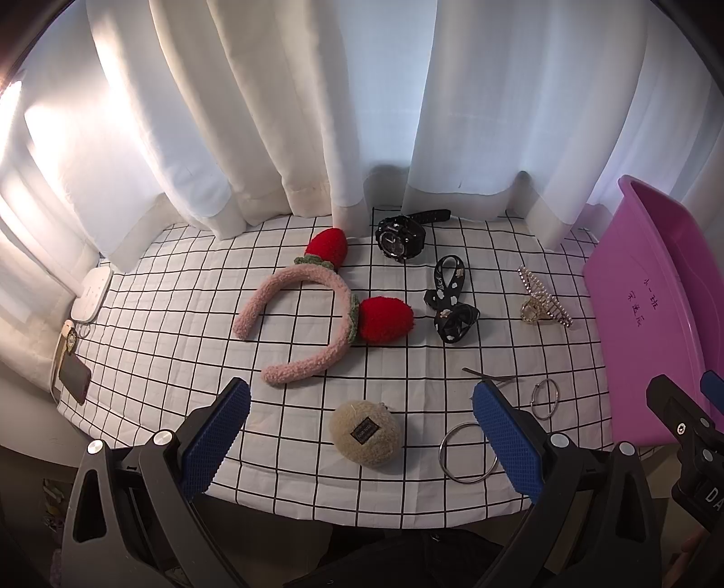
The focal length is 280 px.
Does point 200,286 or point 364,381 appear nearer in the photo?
point 364,381

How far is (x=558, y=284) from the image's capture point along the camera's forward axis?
0.347 m

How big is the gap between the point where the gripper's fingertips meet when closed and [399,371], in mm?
186

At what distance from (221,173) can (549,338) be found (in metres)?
0.511

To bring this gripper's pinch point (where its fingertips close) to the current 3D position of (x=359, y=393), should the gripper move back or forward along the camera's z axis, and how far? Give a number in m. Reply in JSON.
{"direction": "forward", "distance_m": 0.168}

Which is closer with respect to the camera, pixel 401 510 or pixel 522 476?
pixel 522 476

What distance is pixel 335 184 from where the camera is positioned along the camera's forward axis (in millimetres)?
314

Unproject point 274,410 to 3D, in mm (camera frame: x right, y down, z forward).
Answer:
(-101, 125, 293)

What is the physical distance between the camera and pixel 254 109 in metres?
0.249

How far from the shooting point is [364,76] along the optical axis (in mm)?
241

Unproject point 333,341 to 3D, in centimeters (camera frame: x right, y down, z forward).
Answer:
(-3.2, 4.4, 30.5)

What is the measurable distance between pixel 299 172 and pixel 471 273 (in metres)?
0.276

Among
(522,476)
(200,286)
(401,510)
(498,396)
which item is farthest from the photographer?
(200,286)

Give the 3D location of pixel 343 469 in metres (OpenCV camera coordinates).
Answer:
(-0.020, 0.178, 0.257)

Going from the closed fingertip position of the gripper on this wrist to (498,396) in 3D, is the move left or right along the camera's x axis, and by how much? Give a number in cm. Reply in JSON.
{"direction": "right", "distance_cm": 5.1}

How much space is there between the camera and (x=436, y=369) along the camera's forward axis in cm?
30.5

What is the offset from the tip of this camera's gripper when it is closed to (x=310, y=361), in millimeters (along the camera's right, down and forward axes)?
(-56, 30, 165)

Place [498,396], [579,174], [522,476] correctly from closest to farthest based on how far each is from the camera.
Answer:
[522,476] → [498,396] → [579,174]

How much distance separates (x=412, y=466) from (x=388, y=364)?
0.392 ft

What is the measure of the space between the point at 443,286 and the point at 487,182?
6.26 inches

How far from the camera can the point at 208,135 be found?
26.2 cm

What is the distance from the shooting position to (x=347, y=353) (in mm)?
322

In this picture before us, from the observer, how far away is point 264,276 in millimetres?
384

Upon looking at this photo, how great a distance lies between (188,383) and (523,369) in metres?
0.436

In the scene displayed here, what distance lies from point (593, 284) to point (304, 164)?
0.461 m

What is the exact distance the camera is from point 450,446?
0.861 feet

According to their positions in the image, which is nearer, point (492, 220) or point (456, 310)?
point (456, 310)
